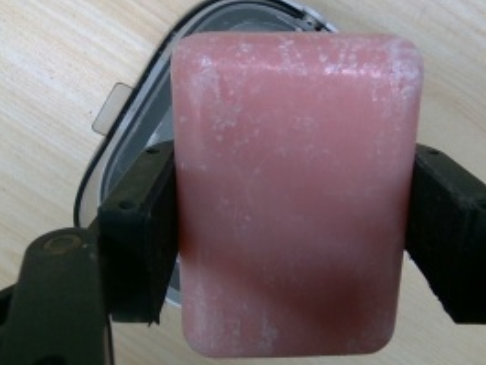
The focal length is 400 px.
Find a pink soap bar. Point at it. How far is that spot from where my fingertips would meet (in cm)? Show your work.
Where the fingertips would meet: at (285, 167), depth ≈ 11.2 cm
Pink soap bar: at (296, 103), depth ≈ 7.7 cm
Forward = object depth − fingertip depth = 7.7 − 11.2 = -3.5 cm
Right of the fingertips ≈ -0.1 cm
Down from the fingertips ≈ -1.4 cm
Total distance = √(forward² + right² + down²) = √((-3.5)² + (-0.1)² + (-1.4)²) = 3.8 cm
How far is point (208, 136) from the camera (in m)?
0.079
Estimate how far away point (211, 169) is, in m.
0.081
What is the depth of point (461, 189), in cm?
7.5
